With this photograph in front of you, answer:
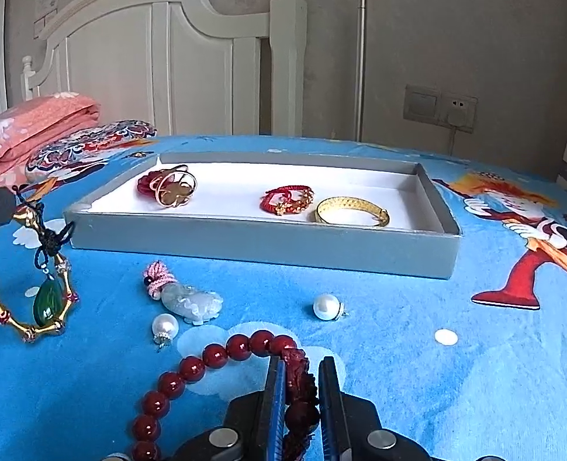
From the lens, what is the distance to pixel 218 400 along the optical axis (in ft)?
0.453

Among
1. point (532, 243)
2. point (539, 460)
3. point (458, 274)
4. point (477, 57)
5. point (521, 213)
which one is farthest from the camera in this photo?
point (477, 57)

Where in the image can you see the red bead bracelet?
[191, 368]

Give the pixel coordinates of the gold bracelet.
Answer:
(26,269)

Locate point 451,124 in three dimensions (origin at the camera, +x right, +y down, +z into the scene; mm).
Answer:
(398, -268, 781)

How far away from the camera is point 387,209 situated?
0.314 metres

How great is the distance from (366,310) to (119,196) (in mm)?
258

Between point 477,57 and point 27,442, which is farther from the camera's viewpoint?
point 477,57

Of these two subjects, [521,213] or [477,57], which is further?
[477,57]

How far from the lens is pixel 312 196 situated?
32.7 centimetres

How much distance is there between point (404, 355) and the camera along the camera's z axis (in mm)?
159

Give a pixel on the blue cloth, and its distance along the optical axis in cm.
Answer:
(531, 392), 12.9 cm

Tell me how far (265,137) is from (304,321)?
1.493 ft

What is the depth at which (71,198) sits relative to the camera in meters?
0.384

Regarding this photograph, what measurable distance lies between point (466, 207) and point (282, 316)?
0.254m

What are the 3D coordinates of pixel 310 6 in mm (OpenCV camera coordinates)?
(63, -595, 816)

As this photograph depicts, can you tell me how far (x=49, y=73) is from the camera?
4.315 feet

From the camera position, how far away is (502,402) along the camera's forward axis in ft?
0.418

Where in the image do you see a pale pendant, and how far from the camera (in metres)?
(192, 302), 0.182 metres

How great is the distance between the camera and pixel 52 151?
758 mm

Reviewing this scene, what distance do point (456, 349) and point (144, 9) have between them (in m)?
1.271
